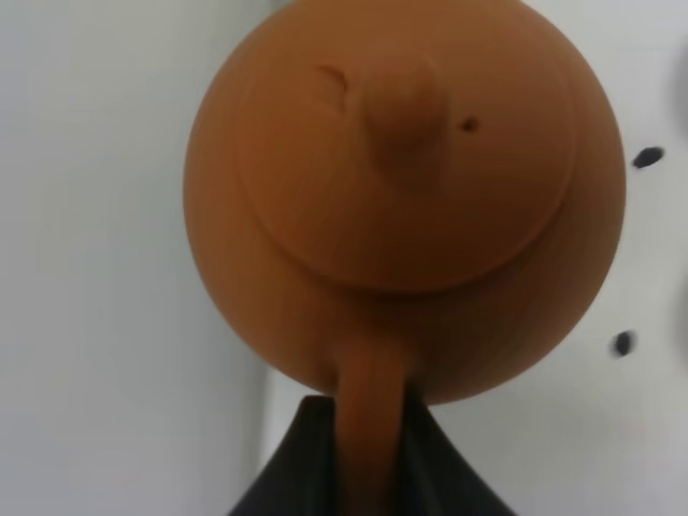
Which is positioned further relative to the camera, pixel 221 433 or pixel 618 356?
pixel 221 433

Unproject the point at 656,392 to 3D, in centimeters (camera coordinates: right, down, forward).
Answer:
(12.3, 5.5, 25.9)

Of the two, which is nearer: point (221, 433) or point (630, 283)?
point (630, 283)

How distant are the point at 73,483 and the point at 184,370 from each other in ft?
0.260

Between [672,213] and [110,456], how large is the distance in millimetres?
299

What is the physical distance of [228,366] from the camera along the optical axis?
1.282ft

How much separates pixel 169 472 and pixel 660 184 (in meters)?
0.292

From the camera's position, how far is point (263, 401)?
370mm

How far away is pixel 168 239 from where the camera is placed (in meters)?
0.380

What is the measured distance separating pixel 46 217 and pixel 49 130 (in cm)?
4.4

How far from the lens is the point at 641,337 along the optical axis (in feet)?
0.870

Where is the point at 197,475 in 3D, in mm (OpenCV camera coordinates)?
(-83, 127, 378)

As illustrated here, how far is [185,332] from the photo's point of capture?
380 mm

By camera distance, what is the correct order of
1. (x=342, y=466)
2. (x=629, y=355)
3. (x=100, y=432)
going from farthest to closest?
(x=100, y=432) → (x=629, y=355) → (x=342, y=466)

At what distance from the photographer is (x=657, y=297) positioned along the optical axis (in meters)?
0.264

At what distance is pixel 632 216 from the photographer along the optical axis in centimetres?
27.3

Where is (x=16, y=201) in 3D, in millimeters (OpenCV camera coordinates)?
(-159, -25, 322)

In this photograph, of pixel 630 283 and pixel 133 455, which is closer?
pixel 630 283

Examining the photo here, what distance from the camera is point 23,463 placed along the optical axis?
0.327 meters

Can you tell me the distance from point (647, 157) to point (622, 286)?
53mm

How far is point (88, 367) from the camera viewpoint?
34.8 cm

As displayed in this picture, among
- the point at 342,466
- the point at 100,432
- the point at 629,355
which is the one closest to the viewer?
the point at 342,466

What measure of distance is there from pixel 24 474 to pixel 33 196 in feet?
0.454
